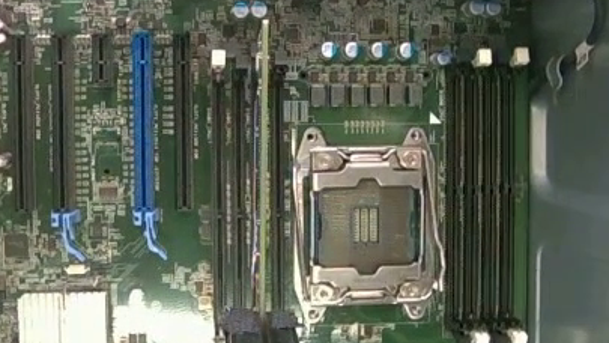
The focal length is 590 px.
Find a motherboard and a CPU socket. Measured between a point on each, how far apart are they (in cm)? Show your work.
Motherboard: at (169, 143), depth ~ 30.9 cm
CPU socket: at (366, 212), depth ~ 31.3 cm
Offset across the image ~ 11.0 cm
Depth offset = 31.3 - 30.9 = 0.4 cm
Total distance = sqrt(offset across the image**2 + depth offset**2) = sqrt(11.0**2 + 0.4**2) = 11.0 cm
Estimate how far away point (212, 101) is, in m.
0.31
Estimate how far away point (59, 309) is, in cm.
30.1
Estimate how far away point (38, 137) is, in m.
0.30
